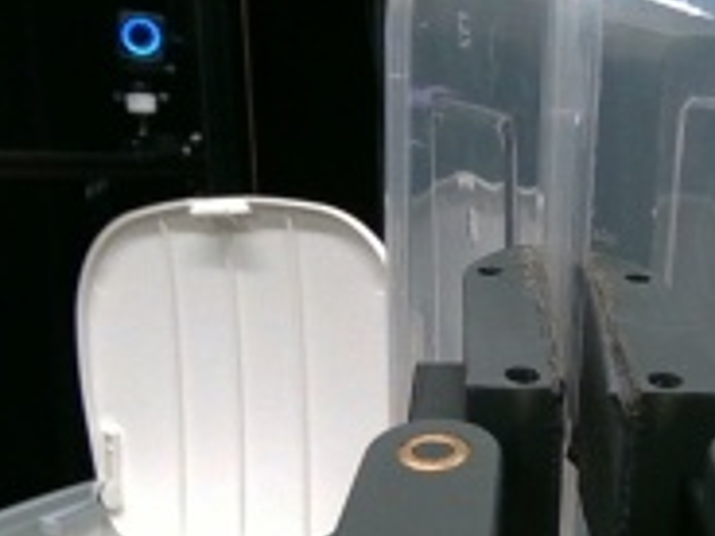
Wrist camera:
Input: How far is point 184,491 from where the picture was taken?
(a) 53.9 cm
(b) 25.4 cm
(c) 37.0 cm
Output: c
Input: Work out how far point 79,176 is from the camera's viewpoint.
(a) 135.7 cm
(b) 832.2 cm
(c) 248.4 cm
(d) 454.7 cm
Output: a
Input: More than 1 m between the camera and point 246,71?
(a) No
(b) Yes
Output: b
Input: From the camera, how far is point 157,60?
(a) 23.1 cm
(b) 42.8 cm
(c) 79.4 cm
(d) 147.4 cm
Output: d
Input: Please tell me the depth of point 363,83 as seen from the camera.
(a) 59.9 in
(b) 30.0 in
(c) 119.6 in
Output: a
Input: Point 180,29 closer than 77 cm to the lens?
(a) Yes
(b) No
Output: b
